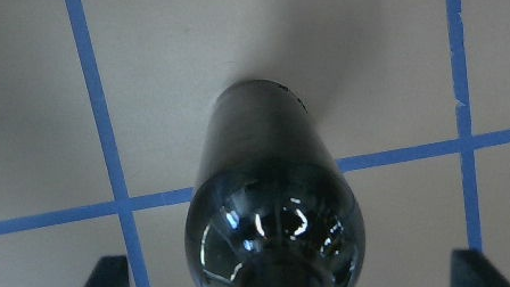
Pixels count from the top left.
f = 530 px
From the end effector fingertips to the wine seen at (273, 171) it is 4.8 cm.
